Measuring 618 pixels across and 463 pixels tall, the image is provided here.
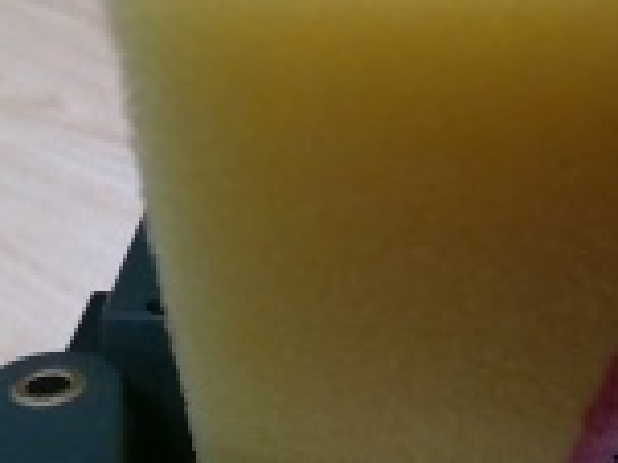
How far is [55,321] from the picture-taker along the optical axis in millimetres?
275

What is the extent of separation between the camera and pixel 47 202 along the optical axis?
0.314 meters

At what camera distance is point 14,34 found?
0.394 meters

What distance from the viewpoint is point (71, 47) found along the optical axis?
1.262 feet

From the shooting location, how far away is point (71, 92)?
36.0 centimetres

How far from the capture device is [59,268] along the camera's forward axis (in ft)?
0.954
